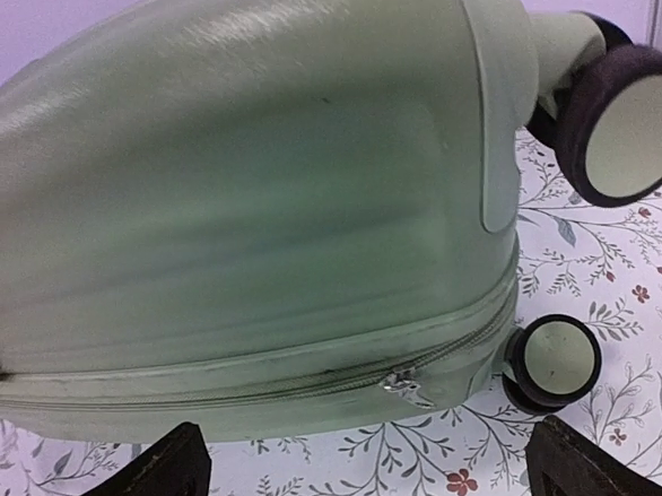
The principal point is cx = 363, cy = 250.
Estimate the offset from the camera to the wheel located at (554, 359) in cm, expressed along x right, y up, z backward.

(10.9, -6.3, -19.6)

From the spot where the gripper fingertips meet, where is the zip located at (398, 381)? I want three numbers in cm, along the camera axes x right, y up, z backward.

(1.3, 0.0, -5.5)

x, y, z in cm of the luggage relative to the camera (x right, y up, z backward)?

(-2.4, 1.7, -8.7)

